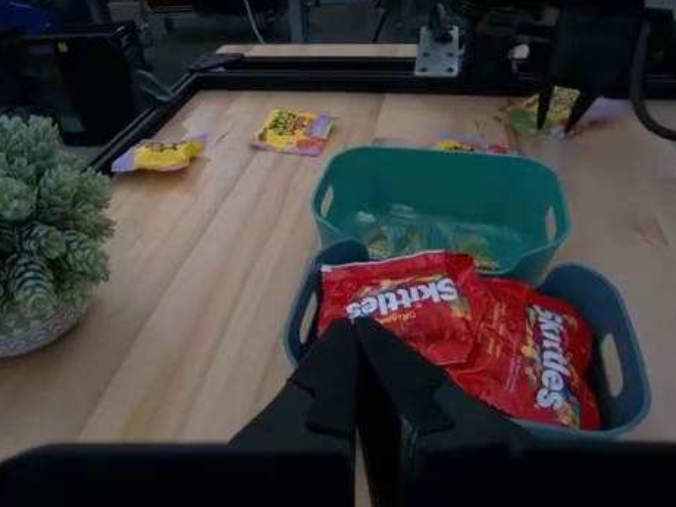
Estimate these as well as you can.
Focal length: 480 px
Which is nearest the camera out of the teal oblong plastic bin at 534,196 and the surface at 393,297?
[A] the teal oblong plastic bin at 534,196
[B] the surface at 393,297
=> B
Is the surface at 2,105 farther from the camera than the dark blue-grey oblong plastic bin at 615,379?
[A] Yes
[B] No
=> A
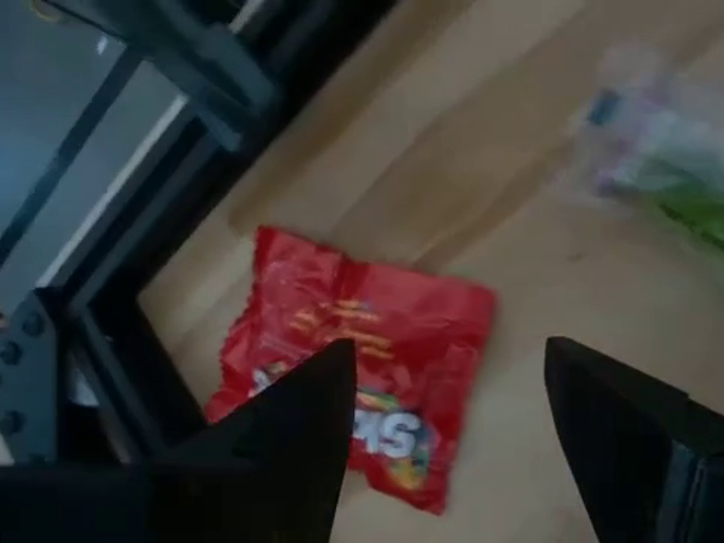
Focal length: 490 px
Which is nearest the camera out of the surface at 340,371 and the surface at 429,361?
[A] the surface at 429,361
[B] the surface at 340,371
=> B
Is the red packet at 368,340 farther from the camera than the surface at 662,331?
[A] No
[B] Yes
=> B
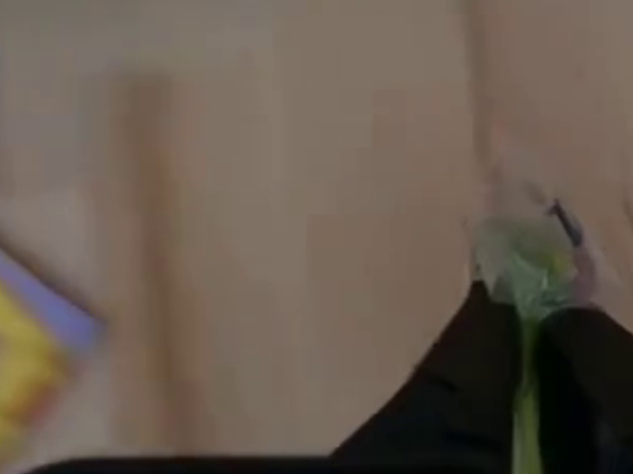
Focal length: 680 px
Which is nearest the camera out of the surface at 498,356 and the surface at 248,129?
[A] the surface at 248,129
[B] the surface at 498,356
=> B
Is the surface at 598,115 farther from the camera than the surface at 98,366?
[A] No
[B] Yes
=> A
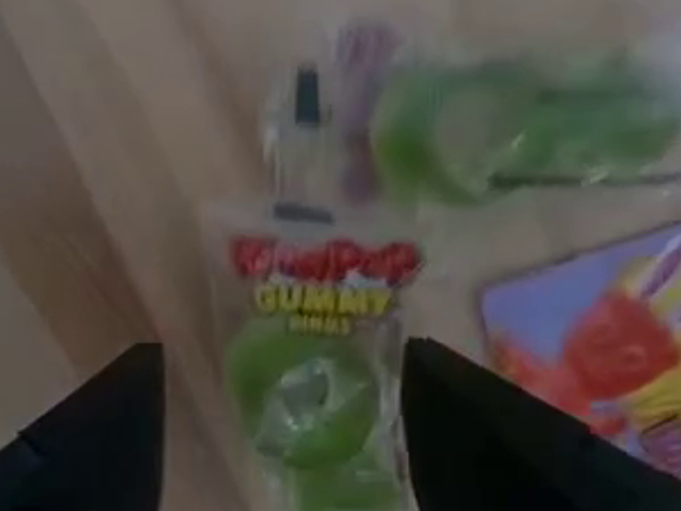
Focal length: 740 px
Which is nearest the camera out of the surface at 491,505 and the surface at 264,210?
[A] the surface at 264,210
[B] the surface at 491,505
=> B
